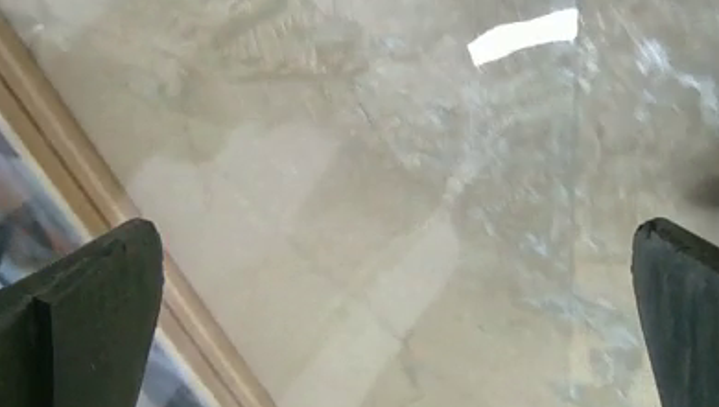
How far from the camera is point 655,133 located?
0.470ft

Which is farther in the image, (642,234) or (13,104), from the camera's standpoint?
(13,104)

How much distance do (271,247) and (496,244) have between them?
0.354 ft

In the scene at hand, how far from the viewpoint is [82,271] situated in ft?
0.38

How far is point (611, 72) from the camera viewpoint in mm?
140

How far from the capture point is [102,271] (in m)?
0.12

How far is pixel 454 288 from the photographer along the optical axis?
22.5 cm

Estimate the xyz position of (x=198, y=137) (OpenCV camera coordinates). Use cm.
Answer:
(-5.2, -2.2, 26.3)

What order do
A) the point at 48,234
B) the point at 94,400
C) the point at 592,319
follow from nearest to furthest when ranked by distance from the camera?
the point at 94,400 → the point at 592,319 → the point at 48,234

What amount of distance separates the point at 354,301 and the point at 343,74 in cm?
10.3

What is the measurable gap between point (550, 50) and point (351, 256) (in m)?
0.12

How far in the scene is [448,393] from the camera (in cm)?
27.4

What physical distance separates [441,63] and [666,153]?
4.9 cm

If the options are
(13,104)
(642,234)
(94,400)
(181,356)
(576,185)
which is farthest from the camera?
(181,356)

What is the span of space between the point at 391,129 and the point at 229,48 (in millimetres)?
54

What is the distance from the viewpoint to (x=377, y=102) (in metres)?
0.19

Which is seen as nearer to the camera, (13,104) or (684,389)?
(684,389)

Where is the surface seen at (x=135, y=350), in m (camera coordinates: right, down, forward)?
(-0.037, 0.025, 0.138)

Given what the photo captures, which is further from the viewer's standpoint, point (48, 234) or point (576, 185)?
point (48, 234)

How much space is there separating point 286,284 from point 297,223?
0.05 meters

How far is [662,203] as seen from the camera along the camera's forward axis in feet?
0.50

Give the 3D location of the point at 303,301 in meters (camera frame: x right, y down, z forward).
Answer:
(-0.020, 0.036, 0.299)

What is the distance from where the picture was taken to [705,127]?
135mm
